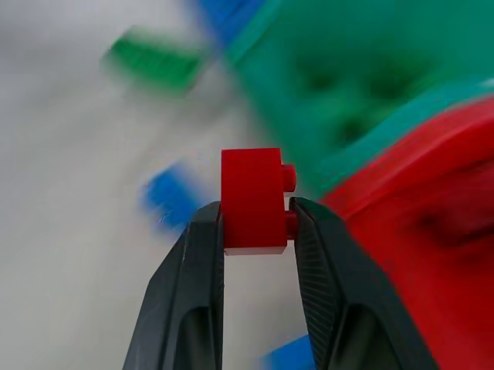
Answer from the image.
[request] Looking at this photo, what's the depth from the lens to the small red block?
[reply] It's 0.093 m away.
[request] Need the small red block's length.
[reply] It measures roughly 0.034 m.
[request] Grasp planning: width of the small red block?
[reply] Probably around 0.019 m.
